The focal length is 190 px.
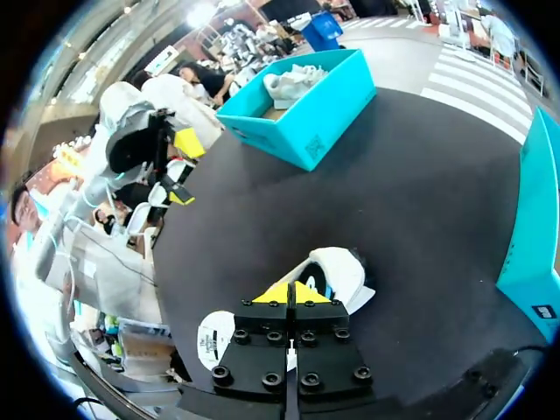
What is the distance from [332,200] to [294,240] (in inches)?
3.90

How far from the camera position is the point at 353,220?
289 mm

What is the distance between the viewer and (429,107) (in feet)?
0.923

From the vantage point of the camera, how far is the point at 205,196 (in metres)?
0.570

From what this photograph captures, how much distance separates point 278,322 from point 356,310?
212 mm

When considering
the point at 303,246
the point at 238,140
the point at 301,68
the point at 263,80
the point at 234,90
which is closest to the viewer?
the point at 303,246

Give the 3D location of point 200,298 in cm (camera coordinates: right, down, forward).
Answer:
(-23.5, 21.5, 39.7)

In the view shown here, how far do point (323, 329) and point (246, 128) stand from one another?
42.4cm

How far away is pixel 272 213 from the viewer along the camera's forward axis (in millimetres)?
384

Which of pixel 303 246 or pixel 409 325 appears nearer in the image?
pixel 409 325

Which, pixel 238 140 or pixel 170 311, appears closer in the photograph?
pixel 170 311

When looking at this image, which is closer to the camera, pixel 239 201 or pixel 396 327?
pixel 396 327

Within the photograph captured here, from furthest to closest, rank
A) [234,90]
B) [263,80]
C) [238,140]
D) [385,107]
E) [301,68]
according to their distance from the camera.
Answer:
[234,90] → [238,140] → [263,80] → [301,68] → [385,107]

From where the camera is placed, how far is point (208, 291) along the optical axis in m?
0.392

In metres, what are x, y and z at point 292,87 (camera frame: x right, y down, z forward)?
(0.001, -0.347, 0.413)

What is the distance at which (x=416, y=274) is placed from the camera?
207 mm

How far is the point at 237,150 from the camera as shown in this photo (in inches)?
22.86

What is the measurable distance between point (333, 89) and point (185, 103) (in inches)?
47.92

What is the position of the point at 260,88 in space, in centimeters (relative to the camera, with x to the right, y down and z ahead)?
(-11.2, -44.1, 52.7)

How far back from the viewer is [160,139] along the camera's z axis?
0.208 meters

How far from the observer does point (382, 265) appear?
0.782 ft

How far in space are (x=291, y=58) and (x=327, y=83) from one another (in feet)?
0.960

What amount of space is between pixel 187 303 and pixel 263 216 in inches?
13.47
